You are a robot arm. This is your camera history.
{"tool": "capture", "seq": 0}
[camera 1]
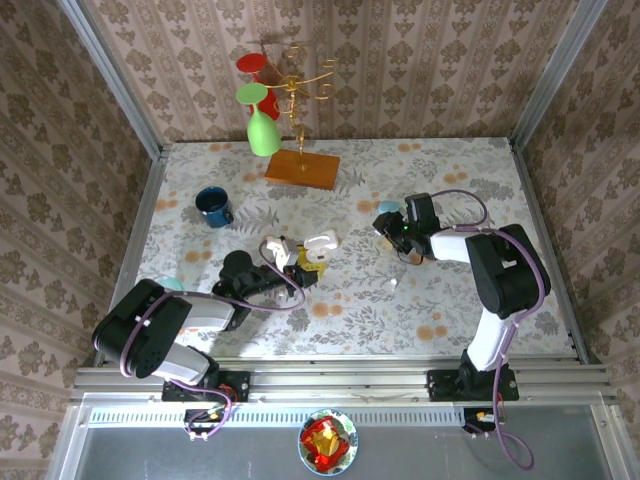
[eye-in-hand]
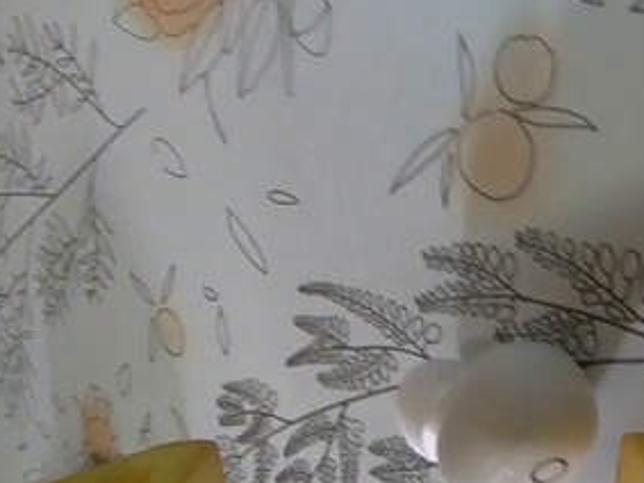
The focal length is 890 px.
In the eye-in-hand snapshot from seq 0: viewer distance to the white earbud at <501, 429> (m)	0.09
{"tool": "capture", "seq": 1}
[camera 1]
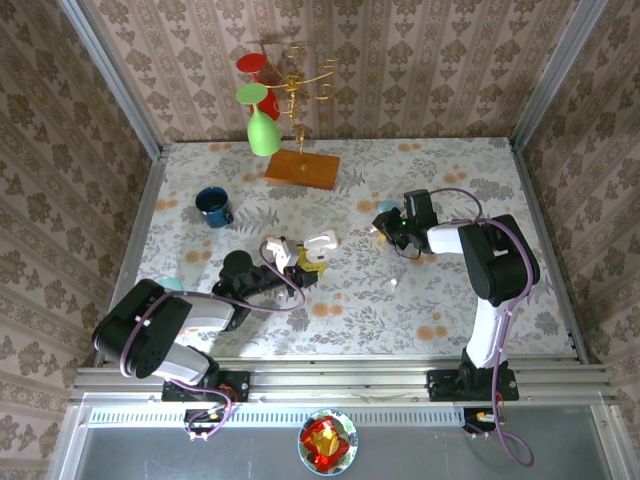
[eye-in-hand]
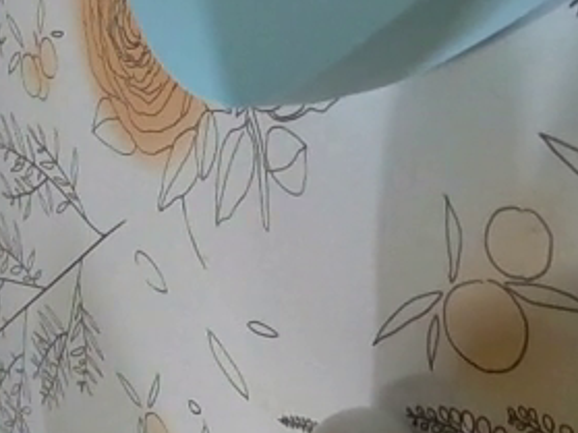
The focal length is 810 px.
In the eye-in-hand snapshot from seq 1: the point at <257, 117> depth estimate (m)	0.11
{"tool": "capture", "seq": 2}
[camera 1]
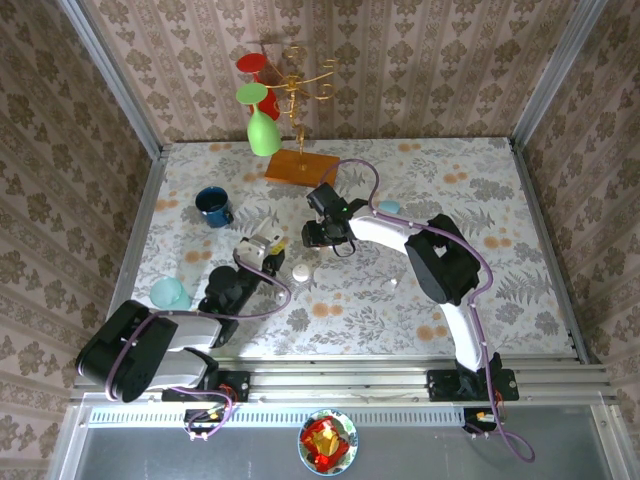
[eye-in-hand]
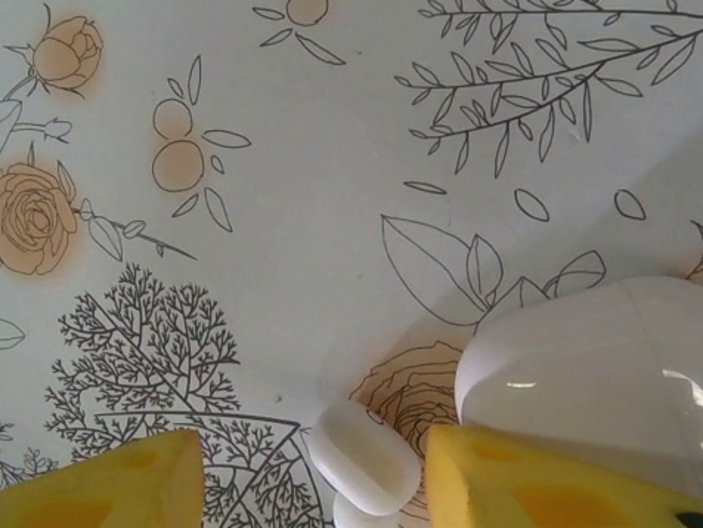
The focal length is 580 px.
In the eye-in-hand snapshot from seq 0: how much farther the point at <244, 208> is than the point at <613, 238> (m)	0.05
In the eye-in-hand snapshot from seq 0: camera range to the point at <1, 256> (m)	0.24
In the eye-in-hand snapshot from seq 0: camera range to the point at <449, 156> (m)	0.11
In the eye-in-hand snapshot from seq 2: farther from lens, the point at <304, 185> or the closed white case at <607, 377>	point at <304, 185>
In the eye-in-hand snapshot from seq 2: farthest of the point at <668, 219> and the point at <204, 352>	point at <204, 352>
